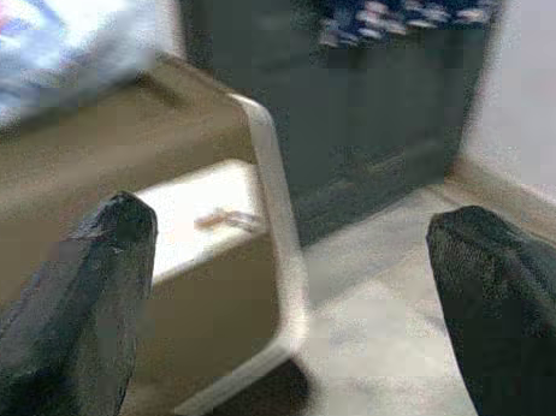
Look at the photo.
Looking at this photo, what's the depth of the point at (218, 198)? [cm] ~28.9cm
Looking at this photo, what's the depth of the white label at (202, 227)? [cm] ~29.0cm
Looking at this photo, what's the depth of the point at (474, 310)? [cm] ~8.3cm
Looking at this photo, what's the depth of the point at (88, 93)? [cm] ~33.1cm
